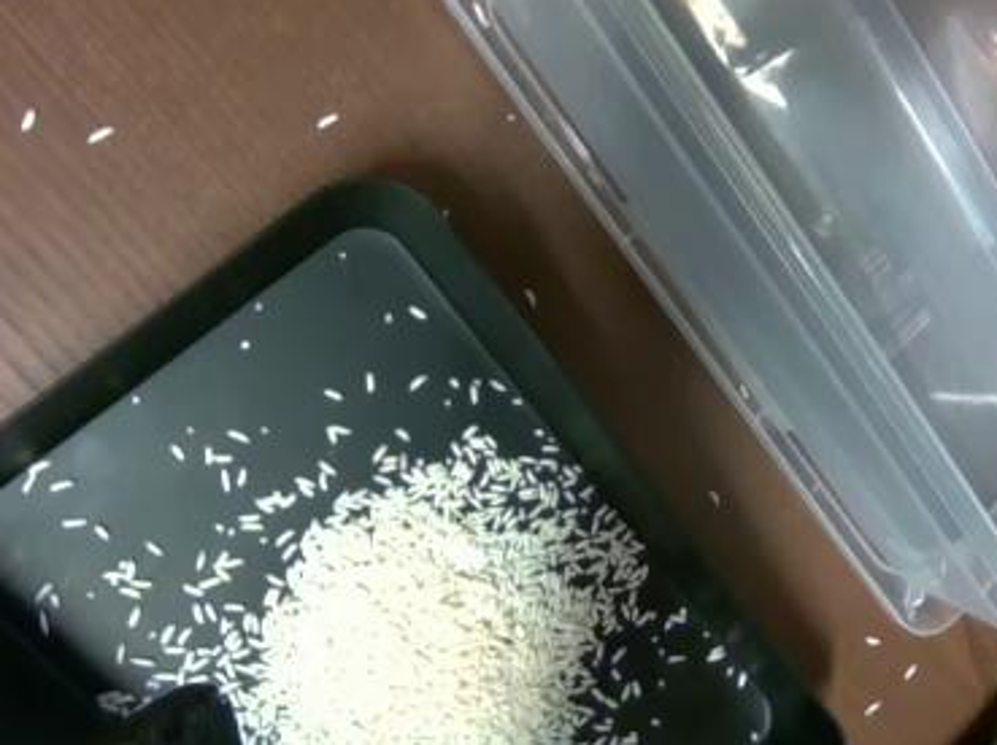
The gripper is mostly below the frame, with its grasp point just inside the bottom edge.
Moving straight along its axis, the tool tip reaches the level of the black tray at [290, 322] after 19.5 centimetres.
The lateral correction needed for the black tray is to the left.
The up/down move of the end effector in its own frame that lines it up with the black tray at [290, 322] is 2.4 centimetres down.
